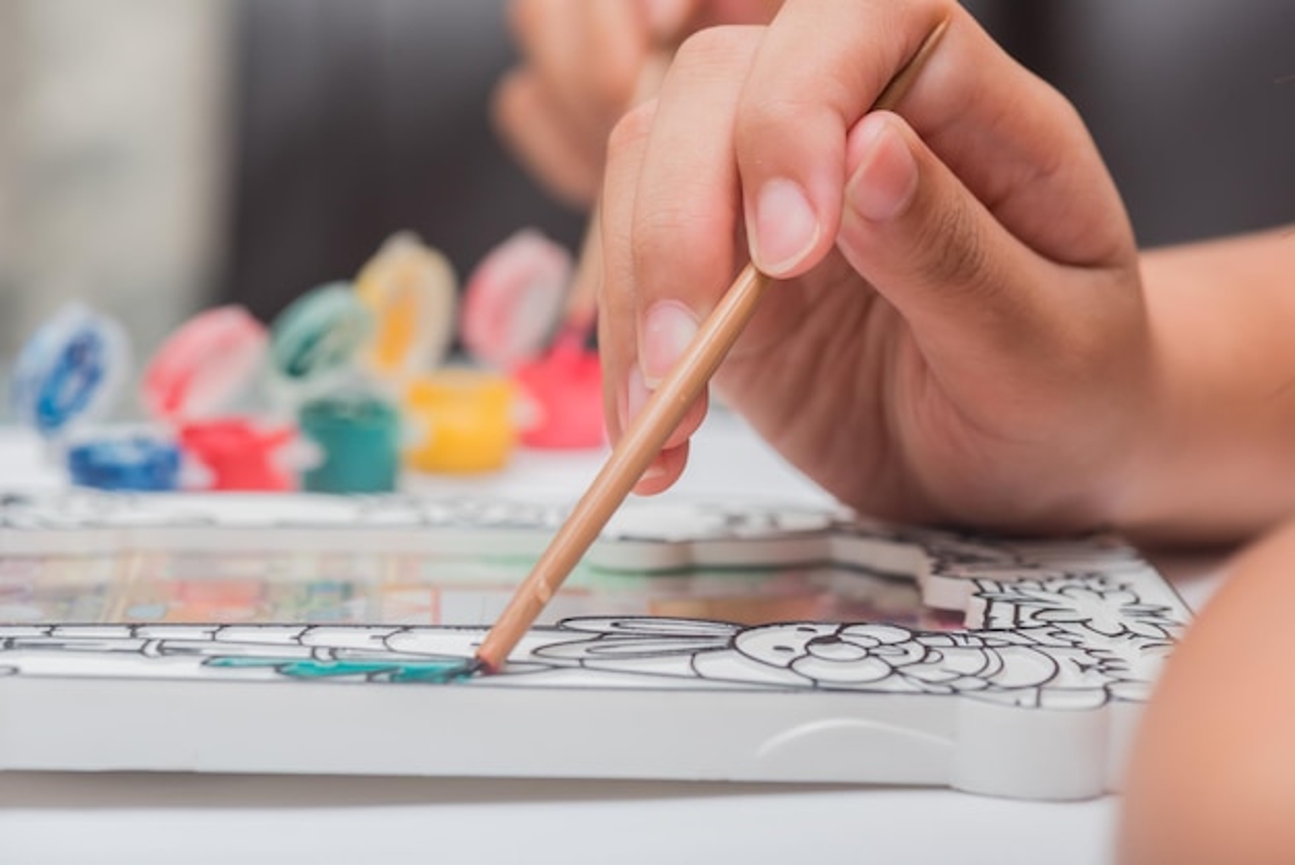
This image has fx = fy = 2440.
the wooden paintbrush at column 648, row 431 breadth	0.6 cm
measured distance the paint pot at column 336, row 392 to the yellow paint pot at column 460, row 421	3.4 cm
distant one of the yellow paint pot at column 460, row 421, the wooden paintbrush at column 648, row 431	The yellow paint pot
